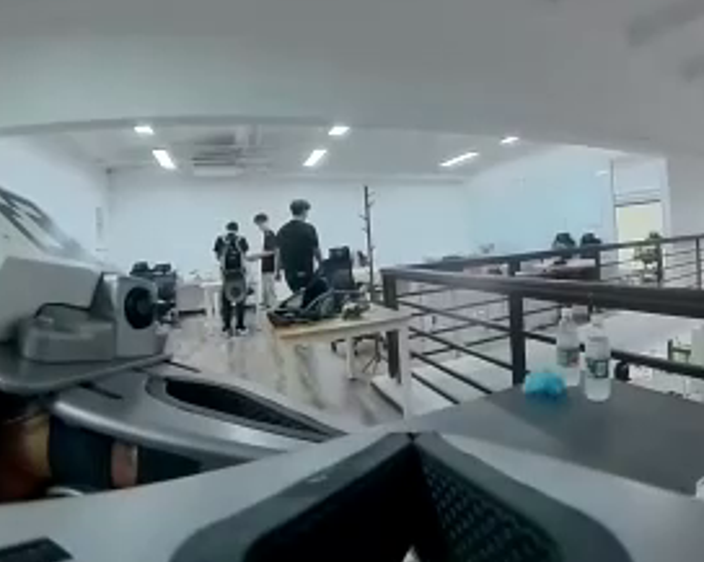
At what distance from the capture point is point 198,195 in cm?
712.2

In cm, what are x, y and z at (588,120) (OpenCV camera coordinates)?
(267.0, -183.0, 370.0)

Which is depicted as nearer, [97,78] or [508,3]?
[97,78]

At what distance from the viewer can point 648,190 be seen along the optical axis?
500.1 centimetres

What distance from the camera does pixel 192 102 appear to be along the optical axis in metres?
2.597

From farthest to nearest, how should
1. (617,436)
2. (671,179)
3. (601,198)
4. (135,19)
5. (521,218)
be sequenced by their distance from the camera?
(521,218)
(601,198)
(671,179)
(135,19)
(617,436)

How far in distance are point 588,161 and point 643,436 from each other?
6.321 metres

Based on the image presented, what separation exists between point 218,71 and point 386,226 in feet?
15.375

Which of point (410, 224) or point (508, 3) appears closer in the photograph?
point (508, 3)

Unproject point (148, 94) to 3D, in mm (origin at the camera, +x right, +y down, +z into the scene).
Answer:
(-1475, -1270, 2500)

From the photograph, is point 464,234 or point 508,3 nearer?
point 508,3

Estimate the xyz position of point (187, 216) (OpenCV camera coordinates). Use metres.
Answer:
(-3.084, -1.158, 7.140)

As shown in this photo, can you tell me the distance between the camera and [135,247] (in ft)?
22.906

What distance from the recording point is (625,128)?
388.3 cm

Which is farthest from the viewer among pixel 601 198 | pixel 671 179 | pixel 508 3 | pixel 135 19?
pixel 601 198

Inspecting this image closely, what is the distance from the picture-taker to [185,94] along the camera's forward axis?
2.572 m

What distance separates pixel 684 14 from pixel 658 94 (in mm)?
1406

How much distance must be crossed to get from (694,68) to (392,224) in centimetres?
550.2

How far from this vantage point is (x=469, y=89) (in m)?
3.226

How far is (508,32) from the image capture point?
10.518 ft

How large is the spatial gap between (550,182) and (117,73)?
6.367 m

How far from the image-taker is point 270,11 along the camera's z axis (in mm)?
2614

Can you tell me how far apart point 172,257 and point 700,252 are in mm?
9272
